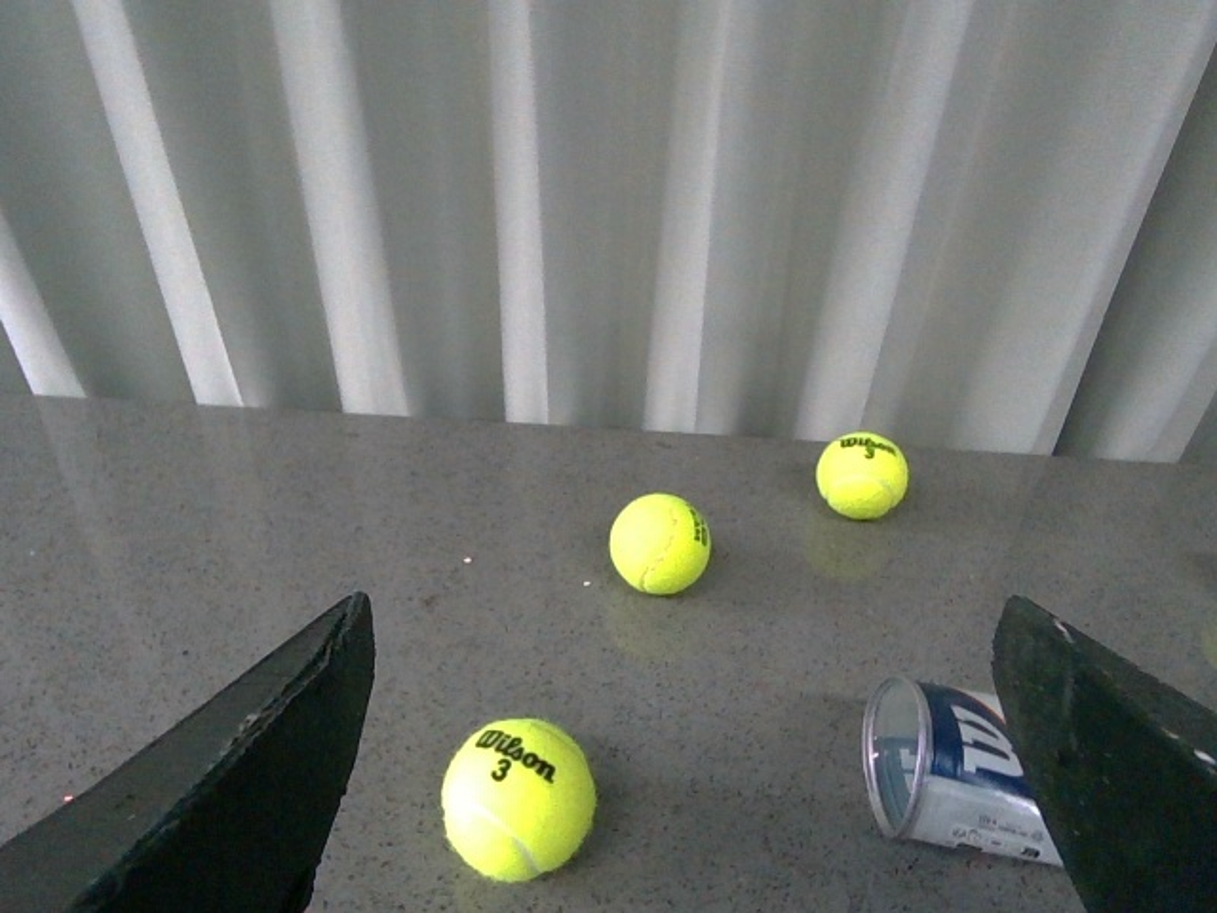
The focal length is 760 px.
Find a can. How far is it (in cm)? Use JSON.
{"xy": [940, 761], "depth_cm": 32.9}
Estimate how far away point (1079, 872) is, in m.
0.084
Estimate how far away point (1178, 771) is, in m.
0.071
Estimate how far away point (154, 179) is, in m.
0.586
